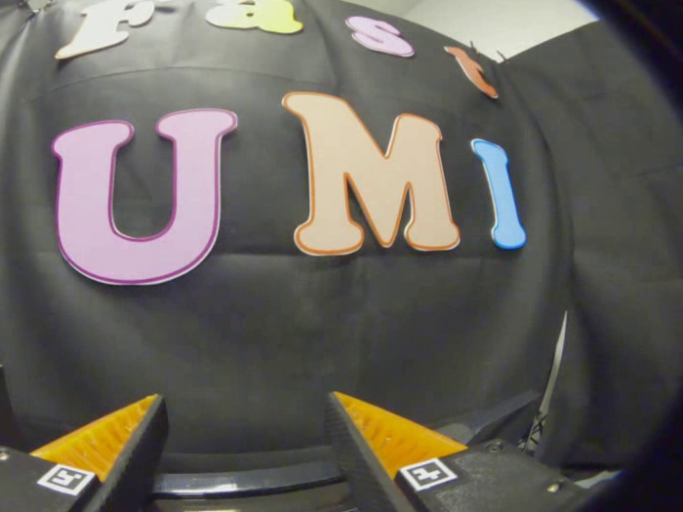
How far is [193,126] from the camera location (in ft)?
1.323

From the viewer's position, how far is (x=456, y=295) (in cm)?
56.4

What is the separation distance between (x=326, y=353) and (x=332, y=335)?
3.1cm

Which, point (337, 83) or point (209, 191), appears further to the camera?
point (337, 83)

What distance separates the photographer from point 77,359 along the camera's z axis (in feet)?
1.017

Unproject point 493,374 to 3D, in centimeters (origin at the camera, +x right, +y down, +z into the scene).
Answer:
(35.4, 27.9, 60.5)

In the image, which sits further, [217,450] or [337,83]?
[337,83]

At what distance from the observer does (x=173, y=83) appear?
0.399 m

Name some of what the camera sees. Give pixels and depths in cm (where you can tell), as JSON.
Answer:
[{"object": "black cloth wall", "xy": [246, 346], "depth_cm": 40.5}, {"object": "small square marker", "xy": [64, 478]}]

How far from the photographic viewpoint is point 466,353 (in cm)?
57.0

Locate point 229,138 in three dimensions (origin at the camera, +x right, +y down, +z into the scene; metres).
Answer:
(-0.154, -0.203, 0.425)

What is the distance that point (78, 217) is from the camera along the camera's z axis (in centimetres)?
32.6

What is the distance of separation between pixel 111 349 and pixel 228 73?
1.772 ft

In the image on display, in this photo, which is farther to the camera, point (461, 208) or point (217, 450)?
point (461, 208)

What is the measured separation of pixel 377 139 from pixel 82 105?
504 mm

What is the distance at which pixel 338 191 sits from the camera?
475 millimetres

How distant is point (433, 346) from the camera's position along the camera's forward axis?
534 mm

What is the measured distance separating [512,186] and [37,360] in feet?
3.372
